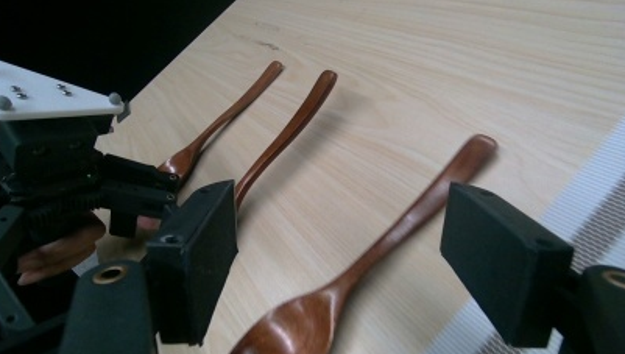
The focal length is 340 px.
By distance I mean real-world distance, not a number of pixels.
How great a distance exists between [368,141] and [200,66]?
29.6cm

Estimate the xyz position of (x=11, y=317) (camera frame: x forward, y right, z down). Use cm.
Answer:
(14.3, -13.0, 6.1)

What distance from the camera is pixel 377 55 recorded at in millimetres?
270

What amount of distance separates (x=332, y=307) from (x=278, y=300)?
42 millimetres

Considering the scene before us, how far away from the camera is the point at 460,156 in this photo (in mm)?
179

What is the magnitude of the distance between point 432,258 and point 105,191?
0.677 ft

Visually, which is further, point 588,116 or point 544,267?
point 588,116

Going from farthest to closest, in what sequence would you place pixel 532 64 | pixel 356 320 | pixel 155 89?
1. pixel 155 89
2. pixel 532 64
3. pixel 356 320

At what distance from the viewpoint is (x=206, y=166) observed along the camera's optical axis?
0.975 feet

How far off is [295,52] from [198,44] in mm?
211

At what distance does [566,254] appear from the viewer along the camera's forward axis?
0.06 metres

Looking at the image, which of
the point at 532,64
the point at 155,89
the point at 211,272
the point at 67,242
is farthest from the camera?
the point at 155,89

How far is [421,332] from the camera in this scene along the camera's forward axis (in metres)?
0.15

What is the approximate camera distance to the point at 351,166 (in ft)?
0.72

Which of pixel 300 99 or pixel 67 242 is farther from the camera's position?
pixel 300 99

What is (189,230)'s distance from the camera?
0.07m

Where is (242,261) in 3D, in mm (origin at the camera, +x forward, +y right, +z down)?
(218, -45, 54)

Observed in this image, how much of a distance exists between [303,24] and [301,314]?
29.8 centimetres

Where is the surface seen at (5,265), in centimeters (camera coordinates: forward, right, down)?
(17.0, -15.8, 4.6)

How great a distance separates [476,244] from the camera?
0.274 ft

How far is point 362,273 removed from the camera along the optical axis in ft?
0.54

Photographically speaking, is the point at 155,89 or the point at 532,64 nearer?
the point at 532,64
